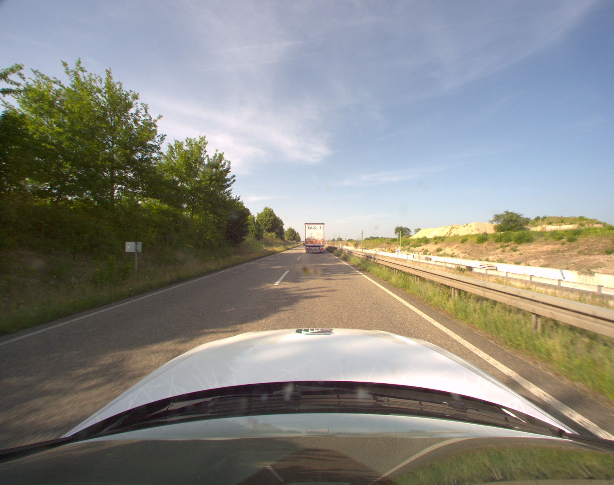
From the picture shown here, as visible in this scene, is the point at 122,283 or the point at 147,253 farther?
the point at 147,253

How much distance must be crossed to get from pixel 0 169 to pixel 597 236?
6713 cm

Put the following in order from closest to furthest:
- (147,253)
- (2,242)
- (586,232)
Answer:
(2,242) < (147,253) < (586,232)

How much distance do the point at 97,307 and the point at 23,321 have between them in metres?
1.32

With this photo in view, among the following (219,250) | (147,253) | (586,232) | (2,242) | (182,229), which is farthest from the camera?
(586,232)

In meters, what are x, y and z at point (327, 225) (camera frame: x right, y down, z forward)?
(2.04, -1.95, 29.25)

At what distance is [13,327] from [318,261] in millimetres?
15203

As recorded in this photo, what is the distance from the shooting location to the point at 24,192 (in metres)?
8.10

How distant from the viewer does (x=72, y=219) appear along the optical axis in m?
10.7

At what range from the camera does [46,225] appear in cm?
929

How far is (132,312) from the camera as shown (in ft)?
17.5

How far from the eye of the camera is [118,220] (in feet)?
41.0

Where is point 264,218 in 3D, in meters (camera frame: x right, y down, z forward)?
(-11.92, -5.63, 59.05)

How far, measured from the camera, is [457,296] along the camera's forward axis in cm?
505

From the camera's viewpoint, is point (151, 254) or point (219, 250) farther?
point (219, 250)

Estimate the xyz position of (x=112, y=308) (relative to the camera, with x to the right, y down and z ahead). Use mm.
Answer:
(-4870, 1630, 5622)

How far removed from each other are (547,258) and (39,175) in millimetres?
60328

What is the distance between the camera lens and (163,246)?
14488mm

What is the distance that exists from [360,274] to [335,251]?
19.4m

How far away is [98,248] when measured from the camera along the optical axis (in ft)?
33.7

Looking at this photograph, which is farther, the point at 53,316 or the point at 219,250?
the point at 219,250

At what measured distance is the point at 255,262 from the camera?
1848 cm

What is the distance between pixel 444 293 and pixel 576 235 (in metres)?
59.1
